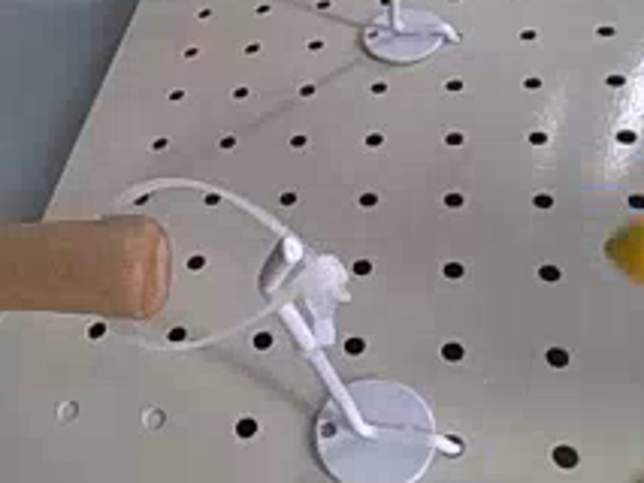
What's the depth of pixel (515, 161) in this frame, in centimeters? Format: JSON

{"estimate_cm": 24}

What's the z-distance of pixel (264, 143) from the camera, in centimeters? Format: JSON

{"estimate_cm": 26}

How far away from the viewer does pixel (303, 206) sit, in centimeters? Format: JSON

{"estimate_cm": 24}

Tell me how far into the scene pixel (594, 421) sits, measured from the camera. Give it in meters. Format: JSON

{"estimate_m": 0.18}

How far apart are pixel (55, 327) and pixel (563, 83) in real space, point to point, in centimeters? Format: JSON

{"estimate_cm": 21}

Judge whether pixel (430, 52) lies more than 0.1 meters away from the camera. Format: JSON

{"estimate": true}

